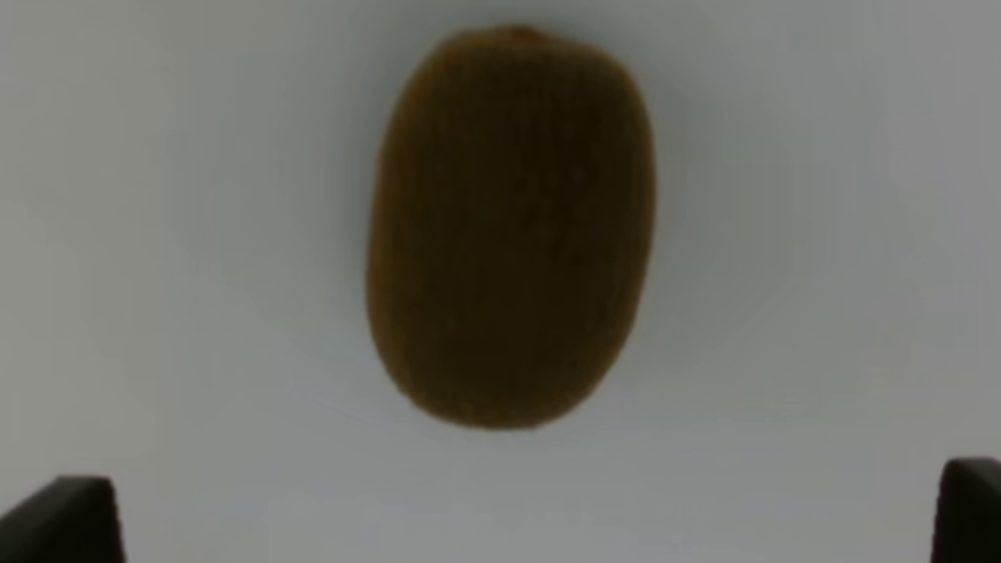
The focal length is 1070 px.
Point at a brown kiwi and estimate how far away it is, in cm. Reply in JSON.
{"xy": [512, 222], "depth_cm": 20.3}
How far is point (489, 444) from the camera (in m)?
0.257
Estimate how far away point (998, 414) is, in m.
0.285
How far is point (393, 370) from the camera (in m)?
0.215
